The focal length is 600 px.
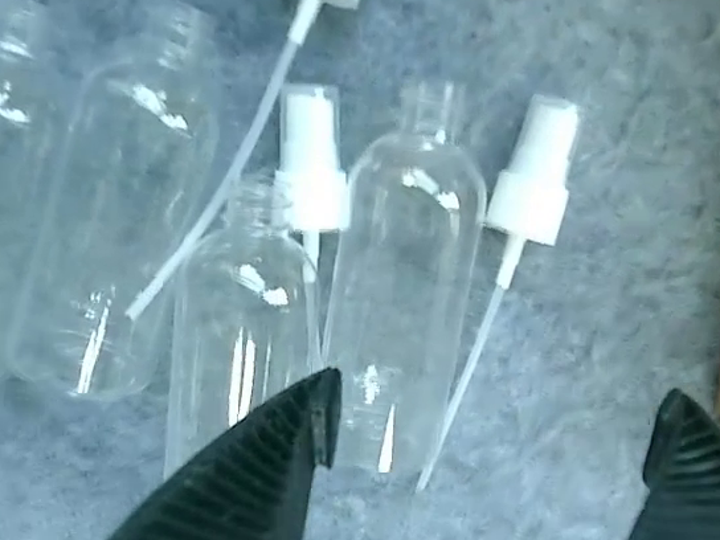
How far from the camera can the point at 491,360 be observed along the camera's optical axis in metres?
0.21

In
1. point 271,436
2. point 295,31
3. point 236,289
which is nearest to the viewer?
point 271,436

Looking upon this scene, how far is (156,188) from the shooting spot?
198 mm

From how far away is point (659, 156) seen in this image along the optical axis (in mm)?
192

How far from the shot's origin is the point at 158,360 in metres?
0.21

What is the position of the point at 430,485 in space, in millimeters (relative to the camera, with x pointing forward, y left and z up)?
(215, -26, -78)

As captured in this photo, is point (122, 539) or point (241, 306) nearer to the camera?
point (122, 539)

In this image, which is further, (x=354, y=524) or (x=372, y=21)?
(x=354, y=524)

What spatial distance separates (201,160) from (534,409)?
142mm

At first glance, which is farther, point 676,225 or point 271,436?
point 676,225

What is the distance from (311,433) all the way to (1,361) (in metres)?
0.15

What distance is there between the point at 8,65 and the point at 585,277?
0.650ft

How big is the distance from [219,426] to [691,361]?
0.550ft

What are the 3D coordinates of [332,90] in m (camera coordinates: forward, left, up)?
(0.191, 0.009, 0.057)

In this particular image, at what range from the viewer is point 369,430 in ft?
0.70

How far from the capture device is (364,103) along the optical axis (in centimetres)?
19.2

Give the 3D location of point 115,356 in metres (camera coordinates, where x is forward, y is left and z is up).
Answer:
(0.208, 0.083, -0.030)

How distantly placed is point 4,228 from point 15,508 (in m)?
0.10

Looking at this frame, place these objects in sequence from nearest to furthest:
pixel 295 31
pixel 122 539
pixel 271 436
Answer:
1. pixel 122 539
2. pixel 271 436
3. pixel 295 31

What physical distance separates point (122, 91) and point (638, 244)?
17.5 centimetres

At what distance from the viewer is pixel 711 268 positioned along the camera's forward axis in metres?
0.20

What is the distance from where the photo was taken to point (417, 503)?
8.53 inches

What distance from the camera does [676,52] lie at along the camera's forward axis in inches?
7.32
